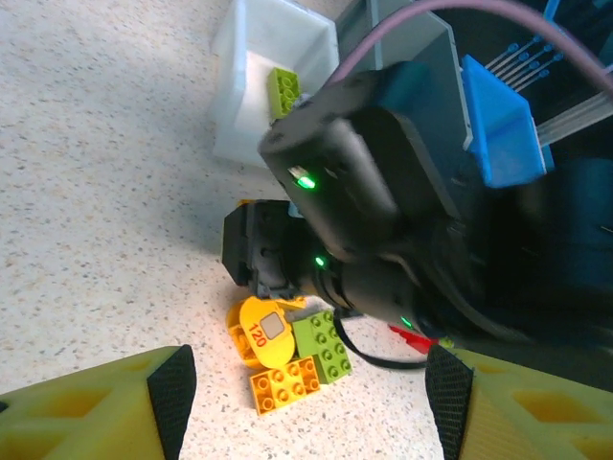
<question>Is the yellow lego near x=278, y=387 situated farther than 10 cm from the tips of the gripper's fingers, straight-line? True or false?</question>
<answer>True.</answer>
<question>Say left or right: where is the white bin near x=262, y=35 relative to the gripper in the picture?</question>
<answer>left</answer>
<question>With the white bin near x=262, y=35 as the reference, is the yellow lego near x=278, y=387 down or up on screen?</question>
<answer>down</answer>
